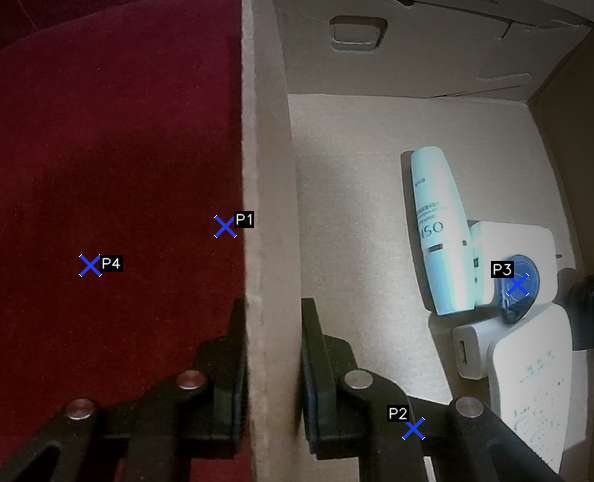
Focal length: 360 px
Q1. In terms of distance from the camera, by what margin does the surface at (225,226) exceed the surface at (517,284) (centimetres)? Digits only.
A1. 3.6

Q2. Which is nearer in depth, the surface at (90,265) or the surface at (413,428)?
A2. surface at (413,428)

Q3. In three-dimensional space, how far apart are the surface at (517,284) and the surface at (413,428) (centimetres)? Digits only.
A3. 11.9

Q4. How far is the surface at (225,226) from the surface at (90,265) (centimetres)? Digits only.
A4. 7.8

